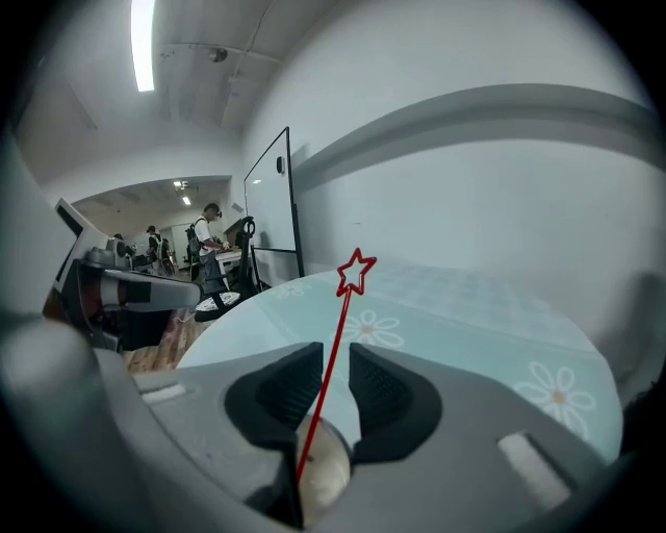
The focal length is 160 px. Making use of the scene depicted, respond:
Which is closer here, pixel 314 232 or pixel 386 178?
pixel 386 178

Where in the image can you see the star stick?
[340, 319]

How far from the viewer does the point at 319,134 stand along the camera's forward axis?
0.862m

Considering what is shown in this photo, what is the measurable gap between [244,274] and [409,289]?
49.56 inches

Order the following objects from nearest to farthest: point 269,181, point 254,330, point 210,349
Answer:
1. point 210,349
2. point 254,330
3. point 269,181

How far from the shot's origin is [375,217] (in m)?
0.911

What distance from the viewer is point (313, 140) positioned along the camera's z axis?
0.915 metres

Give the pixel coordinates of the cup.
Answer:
(321, 474)

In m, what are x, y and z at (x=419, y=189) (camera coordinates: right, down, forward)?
(0.425, -0.373, 0.682)

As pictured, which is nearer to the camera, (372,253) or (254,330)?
(254,330)

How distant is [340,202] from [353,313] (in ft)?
2.934

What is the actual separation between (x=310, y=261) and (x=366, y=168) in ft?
3.201

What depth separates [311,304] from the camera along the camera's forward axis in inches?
18.68

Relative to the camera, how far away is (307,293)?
567mm

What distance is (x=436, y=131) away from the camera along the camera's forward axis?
1.740 feet

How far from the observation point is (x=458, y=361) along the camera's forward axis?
197 millimetres

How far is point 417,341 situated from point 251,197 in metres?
1.980

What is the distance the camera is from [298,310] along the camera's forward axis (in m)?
0.440

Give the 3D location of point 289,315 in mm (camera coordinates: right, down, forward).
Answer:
(-124, 142, 418)
